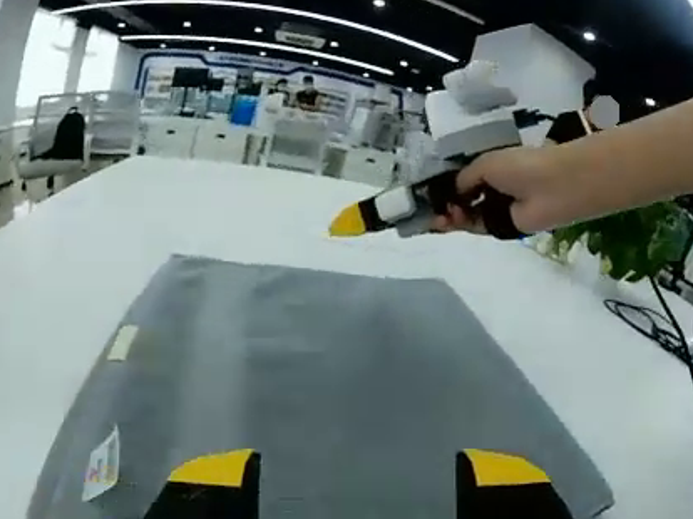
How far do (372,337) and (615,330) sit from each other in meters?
0.497

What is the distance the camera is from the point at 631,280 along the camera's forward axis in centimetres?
70.6

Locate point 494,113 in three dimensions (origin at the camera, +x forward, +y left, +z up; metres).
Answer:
(0.234, -0.108, 0.113)

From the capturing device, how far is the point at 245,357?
256 millimetres

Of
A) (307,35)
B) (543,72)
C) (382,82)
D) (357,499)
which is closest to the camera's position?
(357,499)

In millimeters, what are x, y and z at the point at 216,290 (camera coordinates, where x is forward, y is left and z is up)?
(336, 130, -29)

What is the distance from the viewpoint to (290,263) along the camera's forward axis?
1.433ft

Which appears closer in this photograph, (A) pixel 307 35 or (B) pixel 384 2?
(B) pixel 384 2

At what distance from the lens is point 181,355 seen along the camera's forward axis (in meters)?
0.237

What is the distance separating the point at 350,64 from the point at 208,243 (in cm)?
610.6

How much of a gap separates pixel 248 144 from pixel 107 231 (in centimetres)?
243.7

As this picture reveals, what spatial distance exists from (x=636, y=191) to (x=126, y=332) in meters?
0.375

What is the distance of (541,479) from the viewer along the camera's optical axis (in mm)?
74

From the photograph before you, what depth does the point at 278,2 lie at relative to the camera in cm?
419.6

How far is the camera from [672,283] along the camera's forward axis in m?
1.331

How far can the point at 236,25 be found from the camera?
494.3cm

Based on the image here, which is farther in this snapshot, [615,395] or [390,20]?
[390,20]

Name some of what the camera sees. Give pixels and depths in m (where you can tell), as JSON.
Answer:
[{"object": "grey towel", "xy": [318, 389], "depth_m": 0.242}, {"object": "white table", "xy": [0, 305]}, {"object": "potted plant", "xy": [636, 238], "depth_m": 0.609}, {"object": "small tag", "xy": [104, 464], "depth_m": 0.135}]
